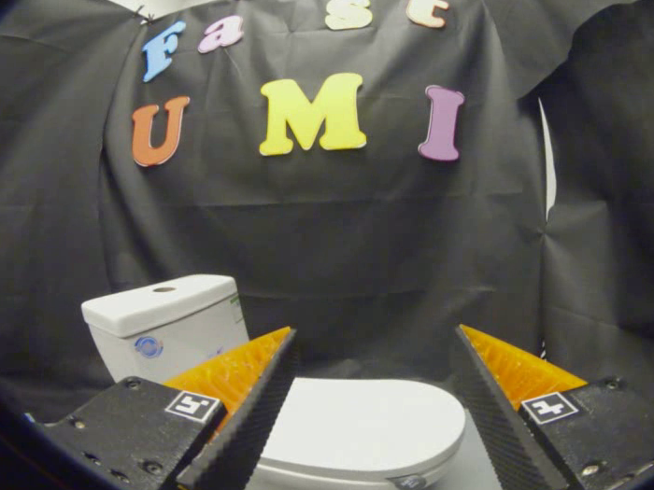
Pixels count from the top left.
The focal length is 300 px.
1. Distance, point (x=194, y=242) to point (x=253, y=96)?
A. 172.3 cm
B. 108.9 cm
C. 272.6 cm
D. 68.8 cm
D. 68.8 cm
2. Check which of point (x=533, y=336) and point (x=194, y=242) is farther from the camera.
A. point (x=194, y=242)
B. point (x=533, y=336)
A. point (x=194, y=242)
3. Give the 3D distance separating point (x=579, y=181) and point (x=459, y=141).
A. 67.0 cm
B. 46.9 cm
B. 46.9 cm
4. What distance is point (x=579, y=181) from the camera at?
A. 641.6 cm
B. 61.8 cm
C. 294.2 cm
D. 134.9 cm
B. 61.8 cm
5. Point (x=138, y=186) from point (x=476, y=140), distance?
A. 138.6 cm
B. 852.7 cm
C. 253.9 cm
D. 465.3 cm
A. 138.6 cm
6. Point (x=253, y=96) — depth?
A. 52.4 cm
B. 363.4 cm
C. 99.9 cm
D. 190.6 cm
C. 99.9 cm
7. Give the range difference of point (x=138, y=186) relative to point (x=476, y=140).
A. 18.5 cm
B. 41.1 cm
C. 27.5 cm
D. 61.2 cm
A. 18.5 cm
